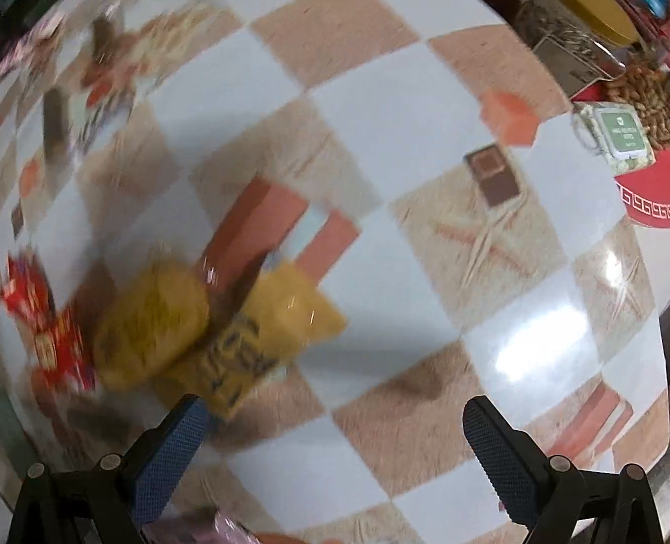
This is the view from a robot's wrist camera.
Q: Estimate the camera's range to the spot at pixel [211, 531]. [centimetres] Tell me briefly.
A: Approximately 14.0cm.
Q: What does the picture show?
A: A gripper's two dark fingers reach over a tan and white checked surface with starfish patterns, with yellow and red packets on the left and a jar and a small pale packet at the upper right.
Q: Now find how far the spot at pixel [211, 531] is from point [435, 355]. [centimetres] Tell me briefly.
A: Around 18.9cm, point to point.
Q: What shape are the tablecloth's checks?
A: Square or diamond-like
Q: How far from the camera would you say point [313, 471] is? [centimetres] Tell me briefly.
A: Approximately 13.1cm.
